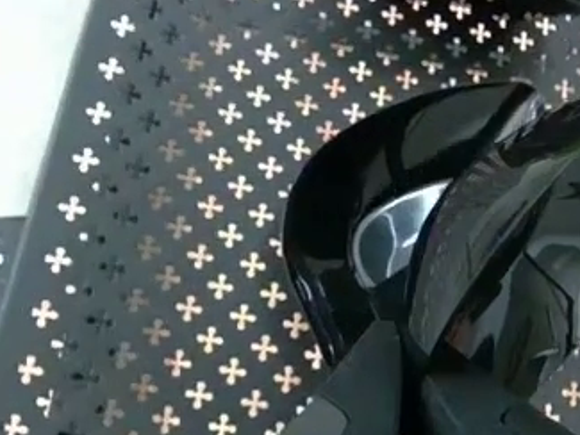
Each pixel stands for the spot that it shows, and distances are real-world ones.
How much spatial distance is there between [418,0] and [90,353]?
15.9 centimetres

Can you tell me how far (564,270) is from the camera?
0.101m

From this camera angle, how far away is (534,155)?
9.5 centimetres

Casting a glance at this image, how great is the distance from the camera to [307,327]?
0.172 meters

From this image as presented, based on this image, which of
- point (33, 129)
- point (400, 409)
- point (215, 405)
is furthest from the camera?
point (33, 129)

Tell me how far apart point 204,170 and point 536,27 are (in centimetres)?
12.8

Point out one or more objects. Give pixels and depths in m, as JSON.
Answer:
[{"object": "perforated rack", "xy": [175, 196], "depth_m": 0.183}]

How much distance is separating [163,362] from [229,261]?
0.035 m

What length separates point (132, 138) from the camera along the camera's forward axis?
189 mm

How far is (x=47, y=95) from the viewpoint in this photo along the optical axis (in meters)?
1.214

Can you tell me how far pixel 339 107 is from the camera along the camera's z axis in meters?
0.194

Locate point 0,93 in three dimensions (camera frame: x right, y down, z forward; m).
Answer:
(-0.562, -0.241, 1.215)

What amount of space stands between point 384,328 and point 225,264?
85 millimetres

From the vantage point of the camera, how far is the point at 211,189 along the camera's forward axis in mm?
185

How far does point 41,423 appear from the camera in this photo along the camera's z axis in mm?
162

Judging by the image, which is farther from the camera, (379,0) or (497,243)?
(379,0)

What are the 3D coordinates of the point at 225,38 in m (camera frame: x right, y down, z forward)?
(-0.021, -0.060, 0.201)

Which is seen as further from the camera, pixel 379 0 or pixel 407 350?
pixel 379 0
